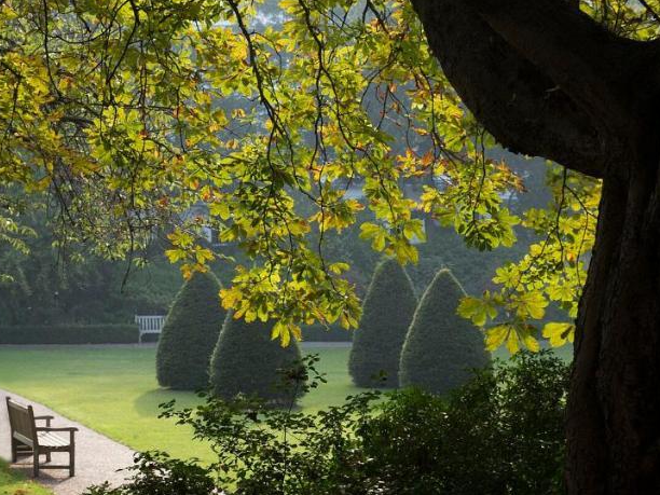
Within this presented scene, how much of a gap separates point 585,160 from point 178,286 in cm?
3442

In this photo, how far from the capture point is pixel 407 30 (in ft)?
25.0

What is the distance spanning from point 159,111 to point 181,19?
1.56 meters

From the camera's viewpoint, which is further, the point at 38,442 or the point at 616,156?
the point at 38,442

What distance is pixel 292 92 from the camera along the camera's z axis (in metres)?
8.55

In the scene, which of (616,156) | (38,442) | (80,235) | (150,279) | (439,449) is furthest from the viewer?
(150,279)

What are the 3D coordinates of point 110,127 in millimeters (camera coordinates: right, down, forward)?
(-1636, -894, 8100)

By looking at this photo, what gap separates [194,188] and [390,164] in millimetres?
1683

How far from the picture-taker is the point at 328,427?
768cm

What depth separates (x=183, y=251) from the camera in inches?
335

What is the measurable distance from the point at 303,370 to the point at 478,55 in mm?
3389

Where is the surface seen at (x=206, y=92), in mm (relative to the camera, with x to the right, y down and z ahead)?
(-936, -1182, 8310)

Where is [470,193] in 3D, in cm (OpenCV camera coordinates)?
(97, -38, 784)

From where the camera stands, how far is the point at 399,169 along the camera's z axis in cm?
831

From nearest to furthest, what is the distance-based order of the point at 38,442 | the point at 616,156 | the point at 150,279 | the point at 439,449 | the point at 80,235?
the point at 616,156, the point at 439,449, the point at 80,235, the point at 38,442, the point at 150,279

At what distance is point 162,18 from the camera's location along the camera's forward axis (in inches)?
276

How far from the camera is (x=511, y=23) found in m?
4.18

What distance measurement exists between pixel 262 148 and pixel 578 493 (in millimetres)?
4164

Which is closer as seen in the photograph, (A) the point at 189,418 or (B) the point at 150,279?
(A) the point at 189,418

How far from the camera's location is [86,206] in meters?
11.3

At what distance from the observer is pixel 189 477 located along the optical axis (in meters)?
7.22

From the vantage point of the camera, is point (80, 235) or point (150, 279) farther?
point (150, 279)

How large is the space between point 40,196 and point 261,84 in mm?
20848
